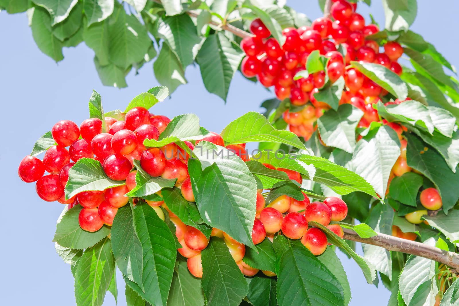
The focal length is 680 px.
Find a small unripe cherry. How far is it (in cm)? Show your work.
Location: (315, 241)
Endpoints: (308, 229), (322, 253)
Apparent size = √((322 - 308)² + (253 - 229)²) = 28 px
Actual size ≈ 2.2 cm
Depth = focal length · actual size / apparent size = 680 · 2.2 / 28 = 53.4 cm
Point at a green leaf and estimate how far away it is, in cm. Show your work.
Location: (224, 192)
Endpoints: (202, 142), (250, 246)
Apparent size = √((250 - 202)² + (246 - 142)²) = 115 px
Actual size ≈ 8.3 cm
Depth = focal length · actual size / apparent size = 680 · 8.3 / 115 = 49.1 cm
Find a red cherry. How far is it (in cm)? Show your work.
Location: (117, 167)
Endpoints: (105, 159), (128, 173)
Apparent size = √((128 - 105)² + (173 - 159)²) = 27 px
Actual size ≈ 2.1 cm
Depth = focal length · actual size / apparent size = 680 · 2.1 / 27 = 52.9 cm
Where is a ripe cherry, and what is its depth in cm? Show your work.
Location: (153, 162)
Endpoints: (149, 148), (158, 175)
Apparent size = √((158 - 149)² + (175 - 148)²) = 28 px
Actual size ≈ 2.2 cm
Depth = focal length · actual size / apparent size = 680 · 2.2 / 28 = 53.4 cm
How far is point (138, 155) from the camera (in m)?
0.537
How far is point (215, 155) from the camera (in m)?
0.508
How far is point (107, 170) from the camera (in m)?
0.521
